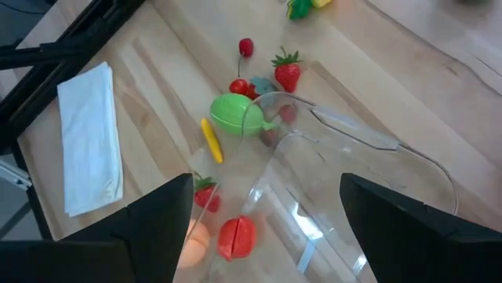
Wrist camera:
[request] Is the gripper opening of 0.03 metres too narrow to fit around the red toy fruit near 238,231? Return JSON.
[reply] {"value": true}
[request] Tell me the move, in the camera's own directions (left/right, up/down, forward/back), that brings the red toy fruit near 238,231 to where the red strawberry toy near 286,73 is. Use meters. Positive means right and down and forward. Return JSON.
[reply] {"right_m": 0.057, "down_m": -0.178, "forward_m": 0.032}
